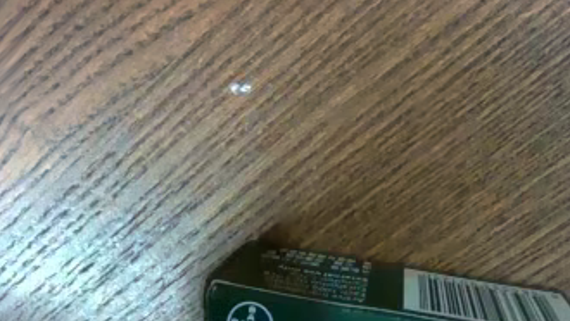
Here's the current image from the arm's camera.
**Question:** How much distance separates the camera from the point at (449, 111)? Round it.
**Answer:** About 10cm

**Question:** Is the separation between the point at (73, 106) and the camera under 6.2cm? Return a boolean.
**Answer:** False

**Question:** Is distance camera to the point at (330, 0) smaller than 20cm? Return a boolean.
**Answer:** True

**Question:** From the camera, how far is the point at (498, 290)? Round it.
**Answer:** About 10cm

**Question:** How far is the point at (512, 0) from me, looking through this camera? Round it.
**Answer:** About 10cm

